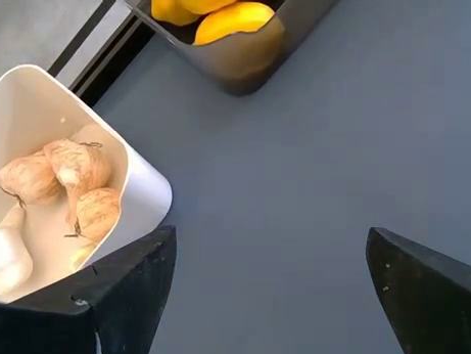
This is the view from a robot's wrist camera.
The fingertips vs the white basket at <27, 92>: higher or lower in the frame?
lower
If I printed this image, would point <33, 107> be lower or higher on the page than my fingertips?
higher
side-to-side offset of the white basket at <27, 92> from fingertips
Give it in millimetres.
left by 171
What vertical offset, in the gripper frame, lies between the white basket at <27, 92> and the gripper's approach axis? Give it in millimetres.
up by 38
